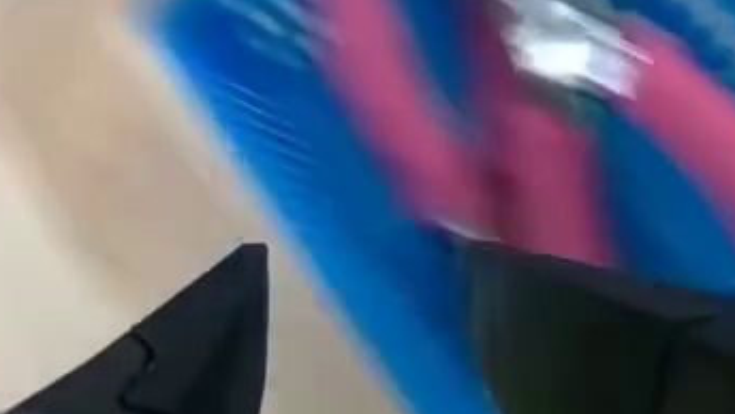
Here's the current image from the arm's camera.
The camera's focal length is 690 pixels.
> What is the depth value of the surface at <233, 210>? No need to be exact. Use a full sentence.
The distance between the camera and the surface at <233, 210> comes out to 20 cm.
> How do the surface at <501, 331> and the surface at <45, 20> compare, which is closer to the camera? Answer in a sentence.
Of the surface at <501, 331> and the surface at <45, 20>, the shallower in depth is the surface at <501, 331>.
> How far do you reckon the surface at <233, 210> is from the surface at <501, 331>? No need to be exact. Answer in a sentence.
The actual distance between the surface at <233, 210> and the surface at <501, 331> is close to 12 cm.
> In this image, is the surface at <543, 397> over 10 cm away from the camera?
No
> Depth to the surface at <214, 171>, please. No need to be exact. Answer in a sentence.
The z-distance from the camera to the surface at <214, 171> is 21 cm.
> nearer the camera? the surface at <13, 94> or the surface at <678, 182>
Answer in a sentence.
When the surface at <13, 94> and the surface at <678, 182> are compared by distance to the camera, the closer is the surface at <678, 182>.
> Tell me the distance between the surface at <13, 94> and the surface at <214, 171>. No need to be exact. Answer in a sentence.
The vector from the surface at <13, 94> to the surface at <214, 171> has a length of 7 cm.
